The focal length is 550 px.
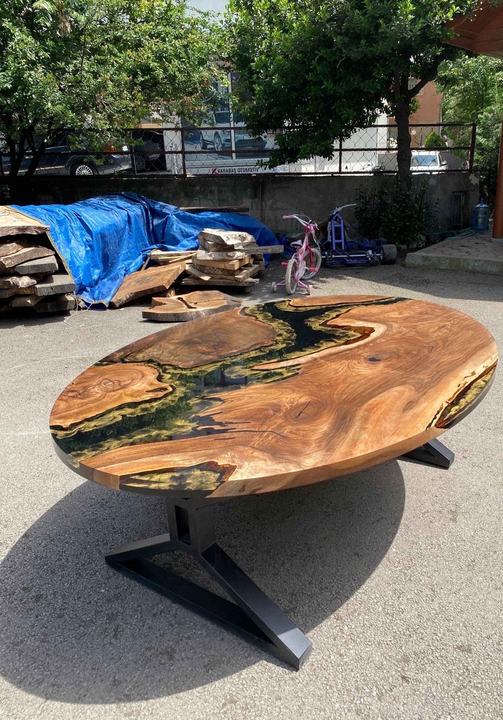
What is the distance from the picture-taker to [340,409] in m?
1.81

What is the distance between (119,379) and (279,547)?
3.15ft

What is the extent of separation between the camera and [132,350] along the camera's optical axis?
2.51 meters

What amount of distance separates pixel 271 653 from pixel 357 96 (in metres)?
6.88

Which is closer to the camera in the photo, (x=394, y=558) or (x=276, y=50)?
(x=394, y=558)

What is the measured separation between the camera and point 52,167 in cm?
950

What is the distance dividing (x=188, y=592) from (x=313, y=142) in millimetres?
6543

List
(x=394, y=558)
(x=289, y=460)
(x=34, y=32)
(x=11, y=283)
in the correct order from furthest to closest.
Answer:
(x=34, y=32)
(x=11, y=283)
(x=394, y=558)
(x=289, y=460)

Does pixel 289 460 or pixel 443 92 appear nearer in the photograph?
pixel 289 460

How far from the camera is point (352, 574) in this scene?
2104 millimetres

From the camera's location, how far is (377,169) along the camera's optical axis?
921 centimetres

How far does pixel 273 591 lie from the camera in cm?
203

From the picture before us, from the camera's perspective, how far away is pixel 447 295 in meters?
6.04

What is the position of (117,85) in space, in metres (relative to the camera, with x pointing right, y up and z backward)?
(-1.76, 3.61, -7.13)

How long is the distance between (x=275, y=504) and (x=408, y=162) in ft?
23.0

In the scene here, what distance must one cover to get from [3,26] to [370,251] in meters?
5.34

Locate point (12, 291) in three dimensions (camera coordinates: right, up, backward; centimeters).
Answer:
(-228, 66, -519)

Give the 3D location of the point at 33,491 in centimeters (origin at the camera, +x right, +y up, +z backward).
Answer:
(-110, -66, -275)

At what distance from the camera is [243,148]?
11985mm

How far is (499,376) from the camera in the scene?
382cm

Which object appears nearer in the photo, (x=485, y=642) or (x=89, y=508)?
(x=485, y=642)

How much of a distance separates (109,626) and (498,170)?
25.5 ft

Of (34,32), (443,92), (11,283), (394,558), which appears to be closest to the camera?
(394,558)
